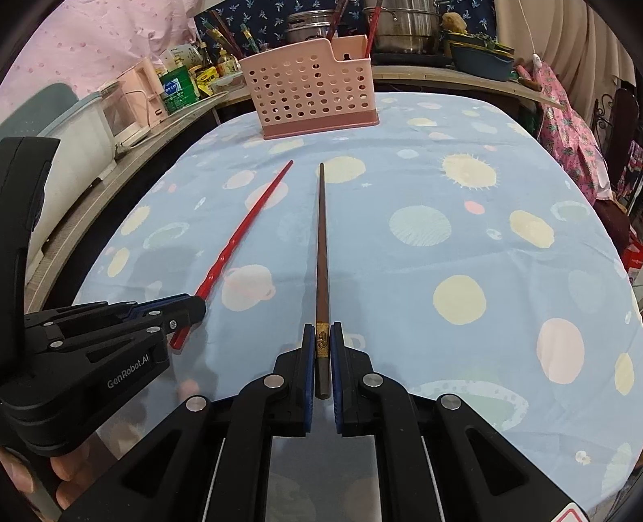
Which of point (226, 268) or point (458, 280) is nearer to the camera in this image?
point (458, 280)

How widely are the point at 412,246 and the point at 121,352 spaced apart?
0.181 meters

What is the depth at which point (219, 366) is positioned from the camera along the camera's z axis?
143mm

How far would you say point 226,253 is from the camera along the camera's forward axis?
0.664ft

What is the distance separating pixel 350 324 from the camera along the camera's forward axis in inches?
5.73

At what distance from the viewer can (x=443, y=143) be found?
0.855 ft

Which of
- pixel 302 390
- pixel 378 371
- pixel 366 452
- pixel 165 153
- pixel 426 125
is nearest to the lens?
pixel 302 390

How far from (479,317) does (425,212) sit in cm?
9.7

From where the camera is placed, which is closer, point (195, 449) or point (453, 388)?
point (195, 449)

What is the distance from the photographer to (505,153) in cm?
23.4

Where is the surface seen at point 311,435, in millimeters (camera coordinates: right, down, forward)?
(-5, 90, 107)

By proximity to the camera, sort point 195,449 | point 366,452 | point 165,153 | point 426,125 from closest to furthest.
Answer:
point 195,449
point 366,452
point 426,125
point 165,153

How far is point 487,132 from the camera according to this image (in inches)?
10.80

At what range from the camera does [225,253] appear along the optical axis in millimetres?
202

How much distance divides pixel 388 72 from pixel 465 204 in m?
0.578

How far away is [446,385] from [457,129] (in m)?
0.333

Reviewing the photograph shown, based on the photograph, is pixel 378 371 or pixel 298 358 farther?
pixel 378 371

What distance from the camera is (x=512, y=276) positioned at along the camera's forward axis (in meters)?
0.137

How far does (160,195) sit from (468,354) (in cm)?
43.9

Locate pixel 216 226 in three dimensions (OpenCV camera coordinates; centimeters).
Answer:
(-10.6, -3.6, 23.9)

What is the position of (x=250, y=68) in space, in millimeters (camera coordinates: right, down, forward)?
(-102, -282, 276)

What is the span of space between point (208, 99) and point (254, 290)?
71.7 centimetres

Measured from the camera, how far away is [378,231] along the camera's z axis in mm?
189
